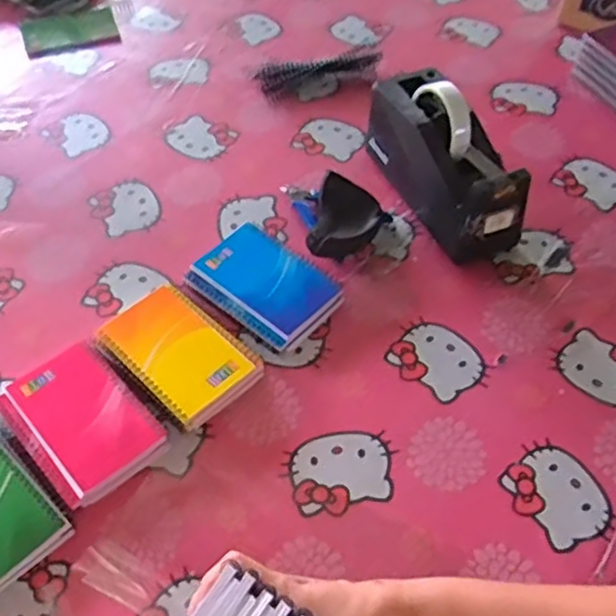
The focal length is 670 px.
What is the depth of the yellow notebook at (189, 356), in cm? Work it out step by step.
Endpoints: (128, 306), (231, 403)
Real size ≈ 12.8 cm
Apparent size = √((231 - 128)² + (403 - 306)²) = 141 px
Depth = focal length × real size / apparent size = 670 × 12.8 / 141 = 60.8 cm
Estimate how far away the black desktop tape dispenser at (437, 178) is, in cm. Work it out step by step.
Endpoints: (381, 80), (513, 247)
Real size ≈ 21.9 cm
Apparent size = √((513 - 381)² + (247 - 80)²) = 213 px
Depth = focal length × real size / apparent size = 670 × 21.9 / 213 = 68.9 cm
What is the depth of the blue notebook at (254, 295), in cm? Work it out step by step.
Endpoints: (213, 247), (318, 328)
Real size ≈ 12.9 cm
Apparent size = √((318 - 213)² + (328 - 247)²) = 133 px
Depth = focal length × real size / apparent size = 670 × 12.9 / 133 = 65.0 cm
